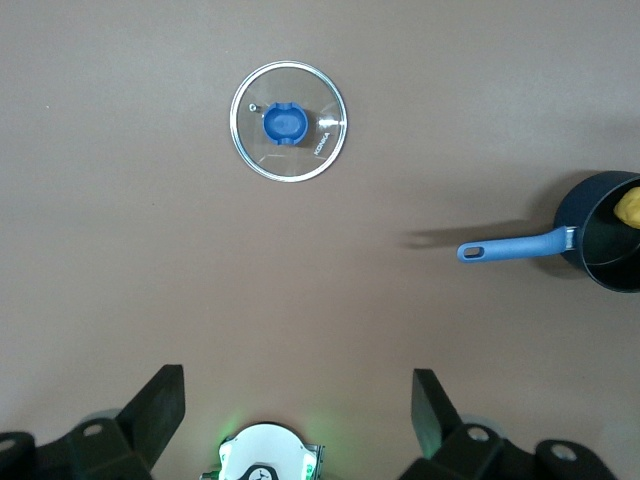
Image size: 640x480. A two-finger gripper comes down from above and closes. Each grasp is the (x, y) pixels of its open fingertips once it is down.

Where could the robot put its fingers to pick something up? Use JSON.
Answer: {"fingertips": [[286, 151], [288, 95]]}

